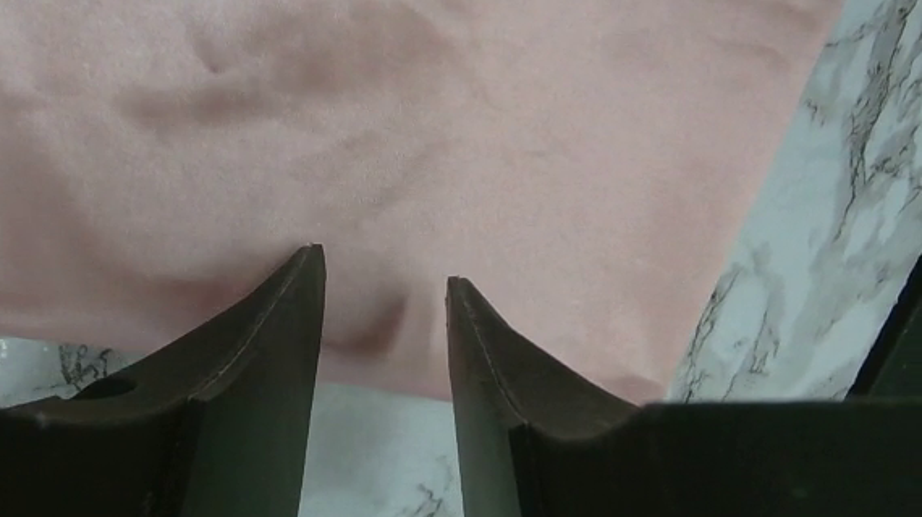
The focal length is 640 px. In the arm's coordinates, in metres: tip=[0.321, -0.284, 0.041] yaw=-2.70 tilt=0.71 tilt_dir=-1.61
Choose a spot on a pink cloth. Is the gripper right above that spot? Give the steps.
Pink cloth: at (503, 50)
Spot straight below the gripper: (354, 262)
Offset right in the image ~ 0.041 m
Offset up in the image ~ 0.055 m
Image right, in the arm's axes = (cos(yaw), sin(yaw)) = (cos(-2.70), sin(-2.70)) = (-0.904, -0.427)
Image up, in the arm's axes = (-sin(yaw), cos(yaw)) = (0.427, -0.904)
Move = offset right * image right + offset up * image up = 0.041 * (-0.904, -0.427) + 0.055 * (0.427, -0.904) = (-0.014, -0.067) m
Goal = tip + move = (0.321, -0.284) + (-0.014, -0.067) = (0.307, -0.351) m
Distance to move = sqrt((-0.014)**2 + (-0.067)**2) = 0.068 m
Lined up (within 0.02 m)? 0.068 >= 0.02, so no
